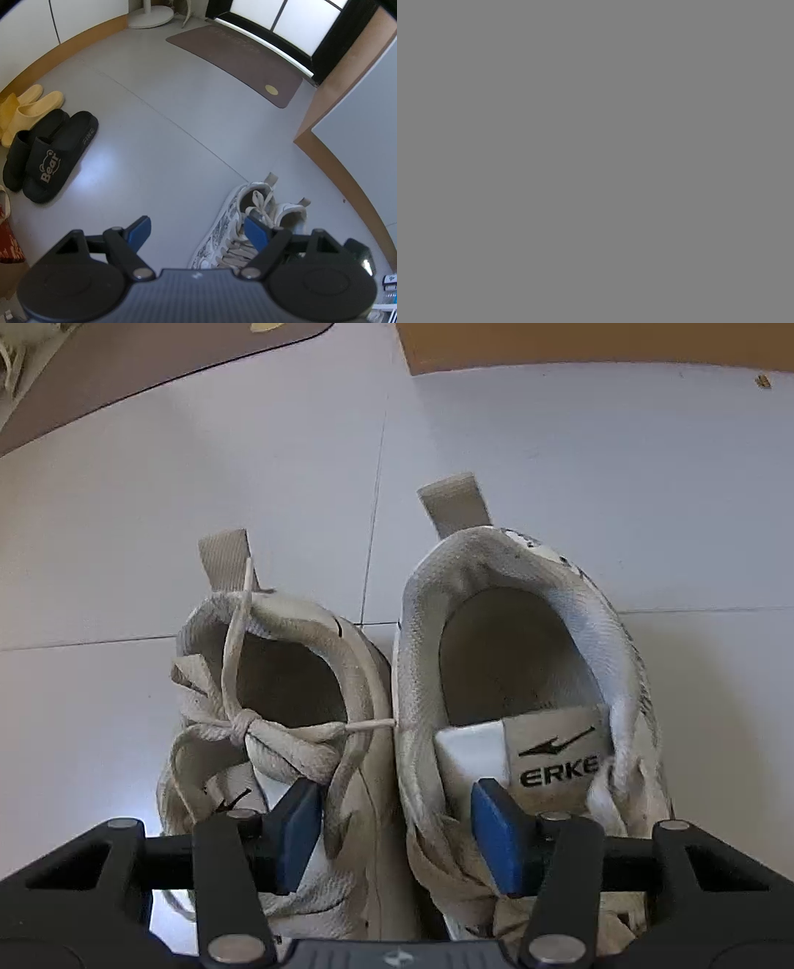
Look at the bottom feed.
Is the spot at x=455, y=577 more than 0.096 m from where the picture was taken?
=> yep
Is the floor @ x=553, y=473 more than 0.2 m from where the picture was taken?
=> yep
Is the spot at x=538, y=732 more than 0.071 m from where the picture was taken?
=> yep
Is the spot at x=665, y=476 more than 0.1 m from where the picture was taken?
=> yep
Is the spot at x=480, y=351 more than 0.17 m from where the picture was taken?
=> yep
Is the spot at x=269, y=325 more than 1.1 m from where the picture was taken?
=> nope
